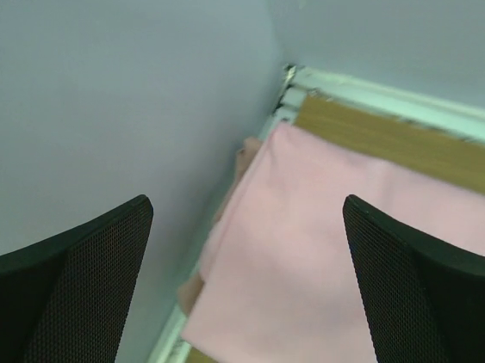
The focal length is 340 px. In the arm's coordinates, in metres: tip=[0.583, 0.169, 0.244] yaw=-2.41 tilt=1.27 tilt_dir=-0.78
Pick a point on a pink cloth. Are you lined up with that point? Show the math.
Pink cloth: at (279, 302)
Spot straight below the gripper: (292, 253)
Error right in the picture: about -0.013 m
Error up in the picture: about -0.042 m
Picture right, in the arm's axes = (cos(yaw), sin(yaw)) = (cos(-2.41), sin(-2.41)) = (-0.744, -0.668)
Picture up, in the arm's axes = (-sin(yaw), cos(yaw)) = (0.668, -0.744)
Move = error right * picture right + error up * picture up = -0.013 * (-0.744, -0.668) + (-0.042) * (0.668, -0.744) = (-0.018, 0.040) m
Target = tip + move = (0.583, 0.169) + (-0.018, 0.040) = (0.565, 0.209) m
Length of the move = sqrt((-0.018)^2 + 0.040^2) = 0.044 m
Lined up (within 0.02 m)? 0.044 >= 0.02, so no
